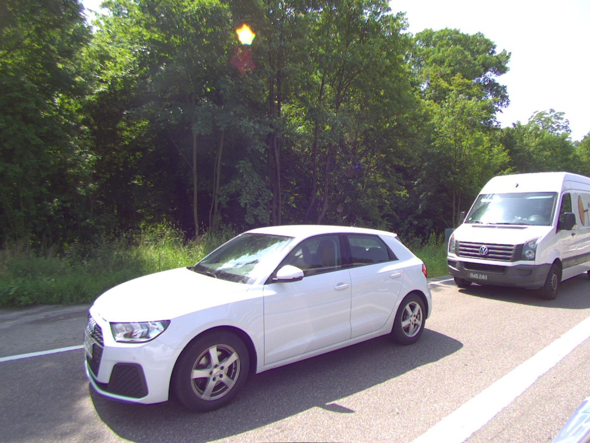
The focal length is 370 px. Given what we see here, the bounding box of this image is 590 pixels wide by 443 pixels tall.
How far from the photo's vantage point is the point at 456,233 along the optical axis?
7.91 meters

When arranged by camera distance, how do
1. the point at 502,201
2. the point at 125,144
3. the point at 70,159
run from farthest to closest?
the point at 125,144
the point at 70,159
the point at 502,201

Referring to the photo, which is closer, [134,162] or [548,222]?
[548,222]

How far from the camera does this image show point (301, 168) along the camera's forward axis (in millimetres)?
23262

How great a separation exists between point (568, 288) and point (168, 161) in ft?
51.3

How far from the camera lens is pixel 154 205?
15.5 metres

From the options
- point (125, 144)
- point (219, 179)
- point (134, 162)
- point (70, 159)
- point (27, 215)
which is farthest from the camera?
point (125, 144)

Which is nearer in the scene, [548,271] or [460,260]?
[548,271]

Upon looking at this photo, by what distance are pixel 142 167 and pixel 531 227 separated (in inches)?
533

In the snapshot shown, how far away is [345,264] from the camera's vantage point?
196 inches

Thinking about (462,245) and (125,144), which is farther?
(125,144)

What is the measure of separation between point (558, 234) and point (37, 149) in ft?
42.1

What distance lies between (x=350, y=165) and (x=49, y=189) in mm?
13173

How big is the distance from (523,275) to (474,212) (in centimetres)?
211

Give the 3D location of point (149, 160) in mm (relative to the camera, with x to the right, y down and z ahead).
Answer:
(-6147, -2478, 15583)

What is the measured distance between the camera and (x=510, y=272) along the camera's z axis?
678cm

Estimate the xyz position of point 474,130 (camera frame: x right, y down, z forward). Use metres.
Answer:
(13.44, -6.53, 27.06)

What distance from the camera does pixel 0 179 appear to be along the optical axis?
9.95 m

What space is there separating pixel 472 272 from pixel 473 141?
74.1 ft

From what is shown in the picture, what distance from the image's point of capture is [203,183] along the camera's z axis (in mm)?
14827

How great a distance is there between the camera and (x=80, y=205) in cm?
1267

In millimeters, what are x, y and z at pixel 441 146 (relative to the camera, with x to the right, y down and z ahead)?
(12838, -6322, 31758)

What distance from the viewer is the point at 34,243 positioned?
1198 cm
